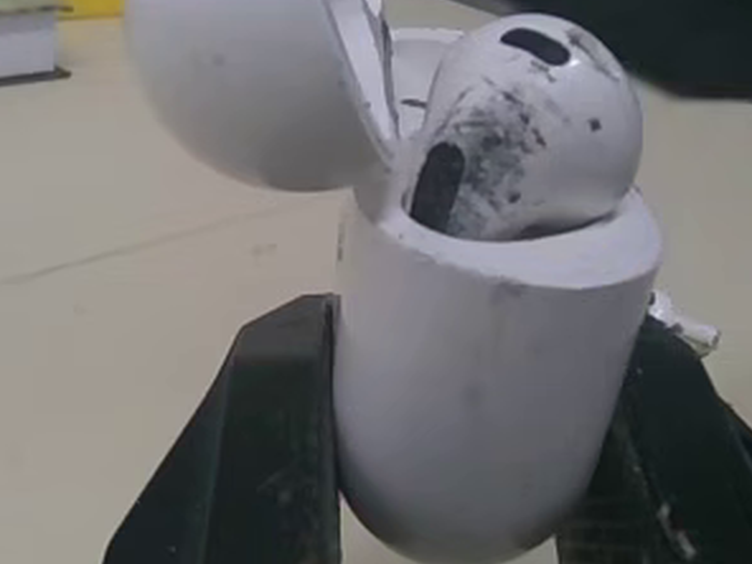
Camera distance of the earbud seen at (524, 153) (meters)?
0.06 meters
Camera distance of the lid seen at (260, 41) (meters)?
0.06 meters
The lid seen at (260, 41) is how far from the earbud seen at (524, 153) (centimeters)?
2 centimeters
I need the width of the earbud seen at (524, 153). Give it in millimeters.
14 millimeters
